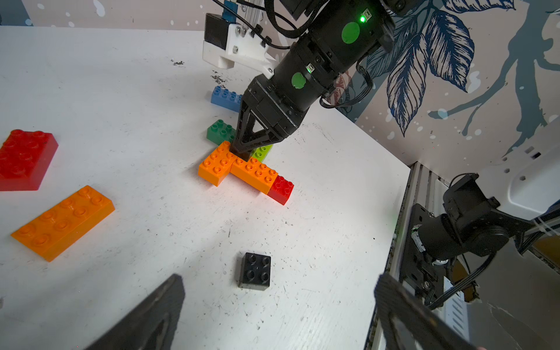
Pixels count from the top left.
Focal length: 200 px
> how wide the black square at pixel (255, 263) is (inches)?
That'd be about 1.3 inches.
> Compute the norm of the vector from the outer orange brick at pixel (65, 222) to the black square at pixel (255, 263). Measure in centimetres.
Around 18.8 centimetres.
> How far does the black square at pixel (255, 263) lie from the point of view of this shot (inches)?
I'd estimate 9.0 inches.
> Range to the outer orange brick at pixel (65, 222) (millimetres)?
Around 184 millimetres.
